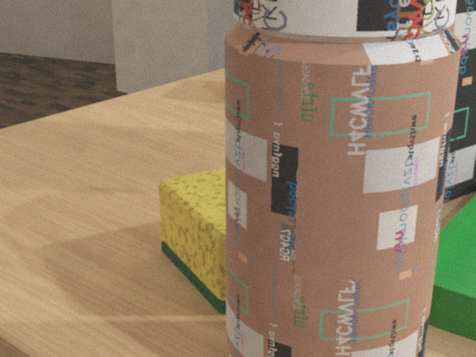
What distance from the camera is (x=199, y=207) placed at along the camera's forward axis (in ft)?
1.073

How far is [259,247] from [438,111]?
0.068m

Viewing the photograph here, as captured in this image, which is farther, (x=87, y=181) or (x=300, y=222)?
(x=87, y=181)

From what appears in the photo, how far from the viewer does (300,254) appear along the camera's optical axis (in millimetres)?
221

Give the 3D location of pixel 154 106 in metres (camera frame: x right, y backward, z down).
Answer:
(-0.070, -0.609, -0.060)

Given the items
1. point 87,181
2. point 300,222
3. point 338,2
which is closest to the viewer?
point 338,2

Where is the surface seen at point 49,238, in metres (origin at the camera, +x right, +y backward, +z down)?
(-0.100, -0.385, 0.032)

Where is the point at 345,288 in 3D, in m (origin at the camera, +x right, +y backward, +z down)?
(0.033, -0.222, 0.034)

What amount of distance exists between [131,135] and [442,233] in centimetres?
26.8

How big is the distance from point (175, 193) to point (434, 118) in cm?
15.8

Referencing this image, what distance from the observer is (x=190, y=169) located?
1.566ft

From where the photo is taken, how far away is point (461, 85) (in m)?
0.401

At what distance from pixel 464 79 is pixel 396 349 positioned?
21.1 centimetres

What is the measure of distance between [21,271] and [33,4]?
4090mm

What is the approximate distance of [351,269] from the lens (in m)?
0.220

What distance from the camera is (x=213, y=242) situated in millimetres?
307

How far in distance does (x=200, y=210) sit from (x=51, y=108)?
3092mm

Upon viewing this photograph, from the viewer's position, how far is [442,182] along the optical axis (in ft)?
0.754

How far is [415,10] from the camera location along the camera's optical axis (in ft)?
0.647

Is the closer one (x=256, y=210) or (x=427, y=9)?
(x=427, y=9)

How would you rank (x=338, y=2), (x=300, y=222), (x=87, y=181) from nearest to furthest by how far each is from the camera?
(x=338, y=2) → (x=300, y=222) → (x=87, y=181)

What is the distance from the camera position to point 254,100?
213 millimetres
